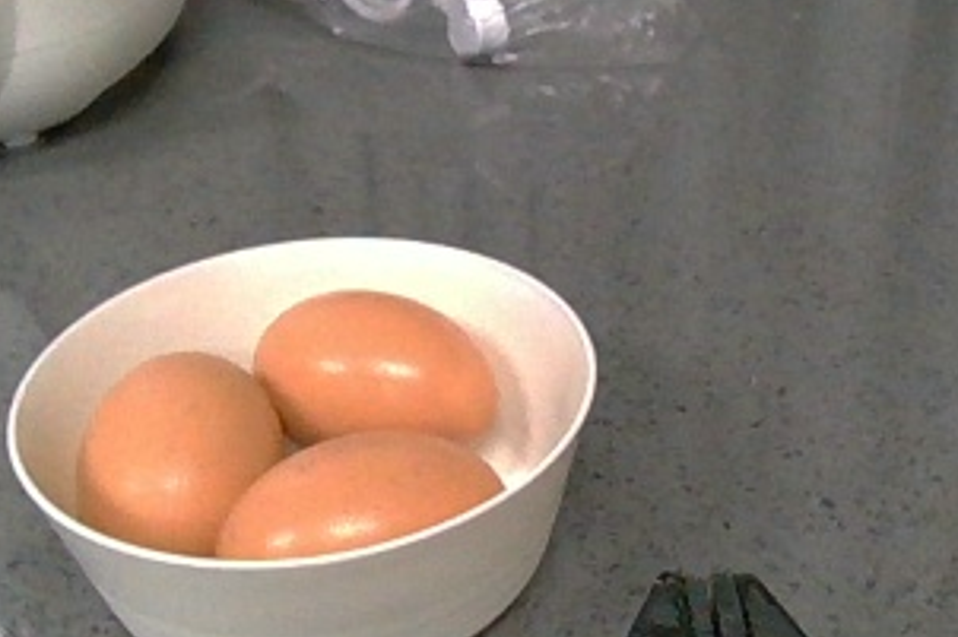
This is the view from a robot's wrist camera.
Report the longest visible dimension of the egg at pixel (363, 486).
About 50 millimetres.
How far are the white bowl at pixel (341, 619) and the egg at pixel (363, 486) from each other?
About 24 millimetres.
